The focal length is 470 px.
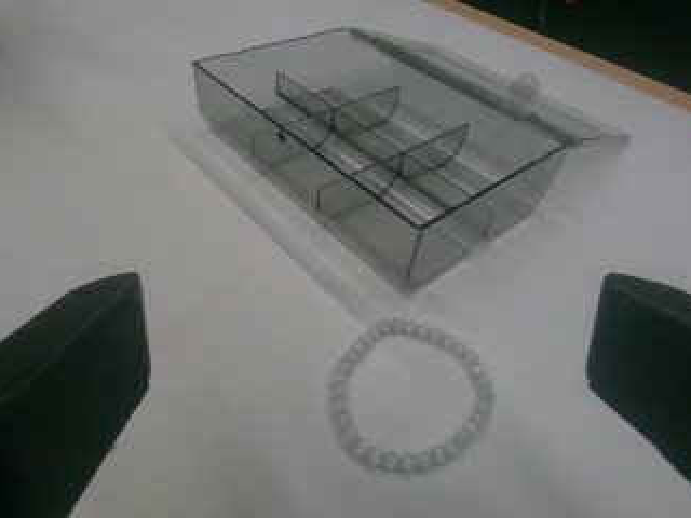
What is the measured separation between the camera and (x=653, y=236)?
27.8 cm

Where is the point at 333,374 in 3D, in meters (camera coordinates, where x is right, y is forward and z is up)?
(-0.005, 0.188, -0.046)

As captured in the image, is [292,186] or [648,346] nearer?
[648,346]

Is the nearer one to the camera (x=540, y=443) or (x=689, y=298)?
(x=689, y=298)

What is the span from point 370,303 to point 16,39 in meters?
0.38

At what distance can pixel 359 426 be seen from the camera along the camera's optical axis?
174 millimetres

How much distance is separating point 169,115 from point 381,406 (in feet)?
0.80

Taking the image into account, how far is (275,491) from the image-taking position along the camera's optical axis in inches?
6.05

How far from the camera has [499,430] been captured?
0.18 m

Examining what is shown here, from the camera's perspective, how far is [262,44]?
0.42 metres

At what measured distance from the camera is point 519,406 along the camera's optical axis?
0.19m

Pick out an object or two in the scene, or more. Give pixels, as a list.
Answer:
- little bead bracelet (411, 393)

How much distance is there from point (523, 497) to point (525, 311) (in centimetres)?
8.6

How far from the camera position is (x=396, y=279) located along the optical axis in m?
0.22

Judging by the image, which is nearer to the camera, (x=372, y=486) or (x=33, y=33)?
(x=372, y=486)

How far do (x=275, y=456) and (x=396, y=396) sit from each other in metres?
0.05

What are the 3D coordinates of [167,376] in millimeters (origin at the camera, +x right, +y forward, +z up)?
(-69, 177, -46)

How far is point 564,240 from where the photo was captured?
0.872ft
